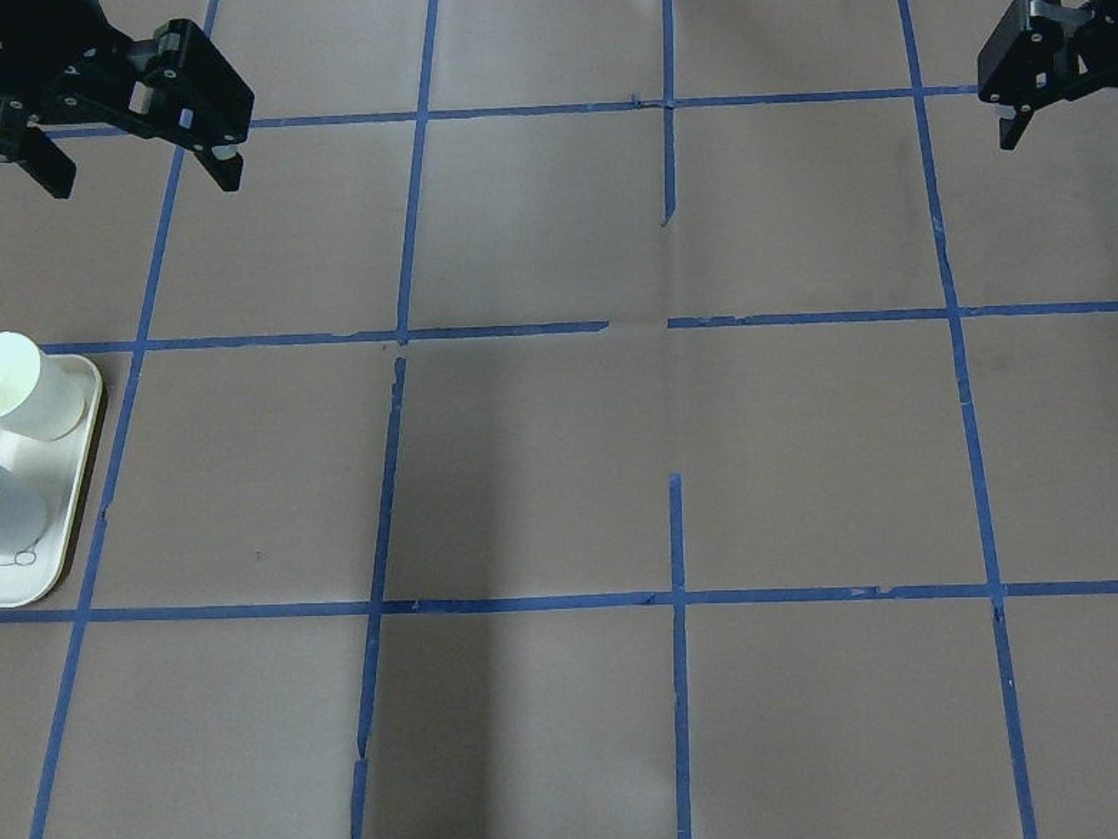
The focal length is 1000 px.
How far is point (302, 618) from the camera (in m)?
0.80
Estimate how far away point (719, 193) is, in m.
0.94
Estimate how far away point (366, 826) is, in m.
0.73
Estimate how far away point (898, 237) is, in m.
0.91
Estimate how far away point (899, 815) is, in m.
0.71
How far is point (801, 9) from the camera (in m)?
1.03
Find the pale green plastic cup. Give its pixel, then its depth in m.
(2, 379), 0.848 m
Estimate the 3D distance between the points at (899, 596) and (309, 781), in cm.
46.7
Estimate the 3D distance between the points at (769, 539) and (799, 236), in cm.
28.0
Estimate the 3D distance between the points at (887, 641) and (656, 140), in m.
0.50
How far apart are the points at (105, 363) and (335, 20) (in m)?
0.42
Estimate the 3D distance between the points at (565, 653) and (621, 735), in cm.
7.3
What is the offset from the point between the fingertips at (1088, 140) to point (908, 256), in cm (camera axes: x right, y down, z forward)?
-1.6, 3.8, 33.4
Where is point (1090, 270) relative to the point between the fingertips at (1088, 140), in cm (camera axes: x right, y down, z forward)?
13.9, 5.2, 31.4
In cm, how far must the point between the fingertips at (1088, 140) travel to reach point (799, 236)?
36.3
